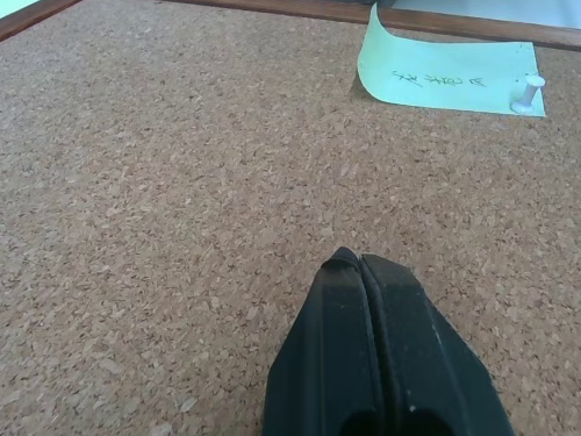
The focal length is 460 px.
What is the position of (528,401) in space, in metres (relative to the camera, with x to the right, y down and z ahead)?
(0.046, 0.036, 0.084)

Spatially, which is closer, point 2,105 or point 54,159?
point 54,159

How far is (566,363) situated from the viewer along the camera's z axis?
8.9 centimetres

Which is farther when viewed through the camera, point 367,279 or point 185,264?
point 185,264

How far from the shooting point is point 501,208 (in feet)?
0.401

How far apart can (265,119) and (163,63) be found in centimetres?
6.7

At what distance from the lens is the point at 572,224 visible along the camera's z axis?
4.57 inches

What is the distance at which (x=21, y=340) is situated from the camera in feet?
0.341

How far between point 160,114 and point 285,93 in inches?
1.82

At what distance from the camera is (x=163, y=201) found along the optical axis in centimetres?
13.4

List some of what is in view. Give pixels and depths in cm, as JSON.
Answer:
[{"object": "white pin", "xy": [526, 93], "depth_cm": 15.6}]

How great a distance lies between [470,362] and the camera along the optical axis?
0.220 ft

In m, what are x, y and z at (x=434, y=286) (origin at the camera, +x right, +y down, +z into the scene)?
(0.034, 0.016, 0.105)

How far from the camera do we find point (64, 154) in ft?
0.508

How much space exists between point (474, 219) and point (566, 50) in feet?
0.392

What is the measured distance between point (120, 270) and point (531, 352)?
98 millimetres

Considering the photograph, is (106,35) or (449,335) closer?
(449,335)

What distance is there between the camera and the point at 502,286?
0.104 m
